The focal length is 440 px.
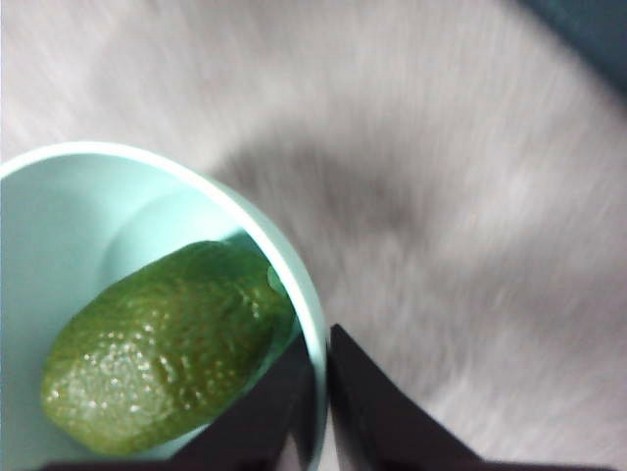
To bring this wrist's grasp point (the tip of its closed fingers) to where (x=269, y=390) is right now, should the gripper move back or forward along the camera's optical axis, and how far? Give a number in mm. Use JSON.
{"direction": "back", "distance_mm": 37}

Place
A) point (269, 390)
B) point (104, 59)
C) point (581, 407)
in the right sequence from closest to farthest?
point (269, 390), point (581, 407), point (104, 59)

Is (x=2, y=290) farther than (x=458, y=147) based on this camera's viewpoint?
No

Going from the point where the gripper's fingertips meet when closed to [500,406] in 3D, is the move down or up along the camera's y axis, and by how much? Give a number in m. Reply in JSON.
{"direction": "down", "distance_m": 0.031}

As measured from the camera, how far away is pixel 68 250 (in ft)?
0.47

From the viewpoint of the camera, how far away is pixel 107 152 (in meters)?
0.10

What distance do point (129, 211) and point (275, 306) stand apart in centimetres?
6.0

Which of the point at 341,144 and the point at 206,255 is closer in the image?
the point at 206,255

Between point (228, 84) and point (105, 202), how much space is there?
7.1 centimetres

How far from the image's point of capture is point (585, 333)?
0.15 meters

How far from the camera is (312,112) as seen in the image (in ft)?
0.55

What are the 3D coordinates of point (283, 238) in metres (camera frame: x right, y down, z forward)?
(-0.010, 0.001, 0.114)

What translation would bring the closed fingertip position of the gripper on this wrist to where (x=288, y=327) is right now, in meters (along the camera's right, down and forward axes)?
(-0.010, -0.003, 0.003)

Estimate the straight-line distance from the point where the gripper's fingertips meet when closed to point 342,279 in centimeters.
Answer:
4.9

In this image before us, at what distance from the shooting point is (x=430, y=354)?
0.16m

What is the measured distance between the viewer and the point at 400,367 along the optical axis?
166 millimetres

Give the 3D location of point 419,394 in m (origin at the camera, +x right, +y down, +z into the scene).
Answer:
(0.037, 0.060, 0.165)

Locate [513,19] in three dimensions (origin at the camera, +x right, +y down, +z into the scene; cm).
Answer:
(6.4, -7.1, 14.7)

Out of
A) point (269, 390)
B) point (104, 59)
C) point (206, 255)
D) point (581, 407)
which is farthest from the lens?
point (104, 59)

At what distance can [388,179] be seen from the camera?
163 mm

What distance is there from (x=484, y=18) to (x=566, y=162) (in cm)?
5.5

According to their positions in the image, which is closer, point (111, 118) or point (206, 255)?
point (206, 255)

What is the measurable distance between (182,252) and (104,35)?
0.12 metres

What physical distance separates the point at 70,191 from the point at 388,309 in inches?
4.42

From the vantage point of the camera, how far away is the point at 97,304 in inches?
4.67

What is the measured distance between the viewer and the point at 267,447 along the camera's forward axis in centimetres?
6.9
